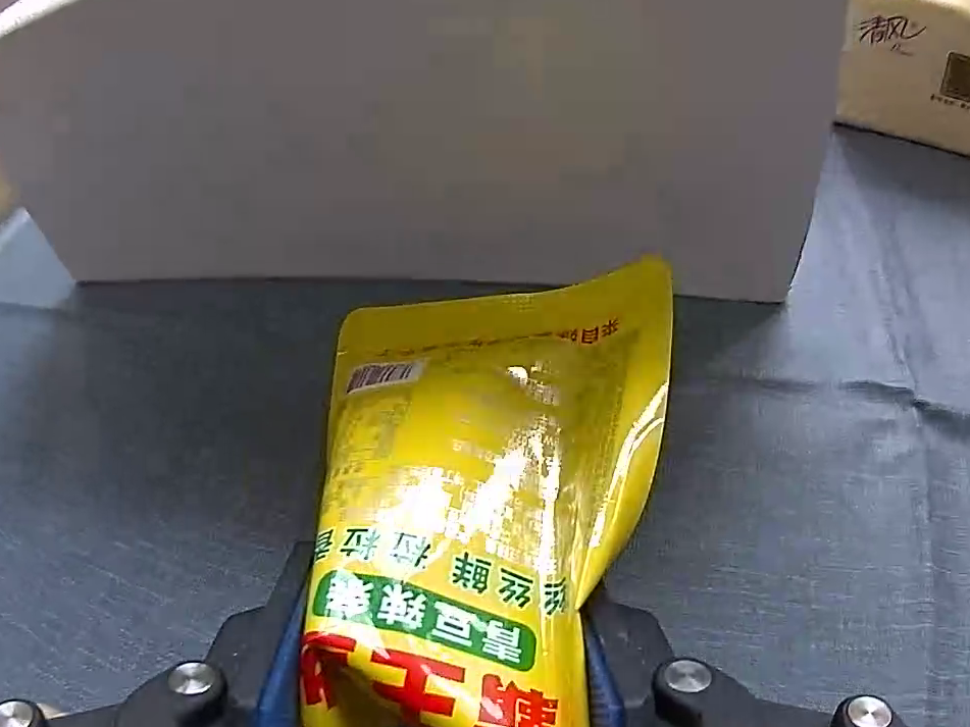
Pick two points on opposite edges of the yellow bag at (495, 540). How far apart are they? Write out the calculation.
Physical size ~ 5.3 cm
Opposite edges: (316, 521), (619, 554)
Size in the image = sqrt((619 - 316)**2 + (554 - 521)**2) = 305 px
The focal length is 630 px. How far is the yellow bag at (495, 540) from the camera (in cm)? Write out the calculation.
Depth = focal length * physical size / size in the image = 630 * 5.3 / 305 = 10.9 cm
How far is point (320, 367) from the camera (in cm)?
18.8
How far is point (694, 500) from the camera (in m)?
0.14
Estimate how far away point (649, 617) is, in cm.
9.5
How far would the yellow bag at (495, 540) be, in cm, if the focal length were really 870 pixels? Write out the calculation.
Depth = focal length * physical size / size in the image = 870 * 5.3 / 305 = 15.1 cm
